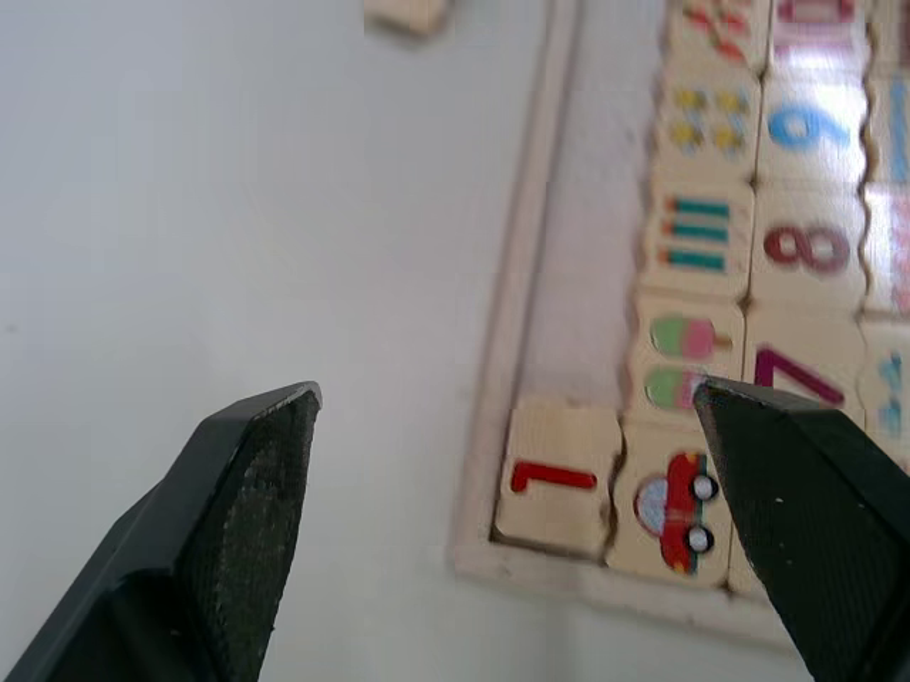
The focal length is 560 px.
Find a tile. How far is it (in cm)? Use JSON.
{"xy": [563, 446], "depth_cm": 14.1}
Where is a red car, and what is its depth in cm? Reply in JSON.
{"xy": [671, 500], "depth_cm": 13.4}
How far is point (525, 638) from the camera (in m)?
0.13
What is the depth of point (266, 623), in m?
0.07
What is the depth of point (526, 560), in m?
0.14
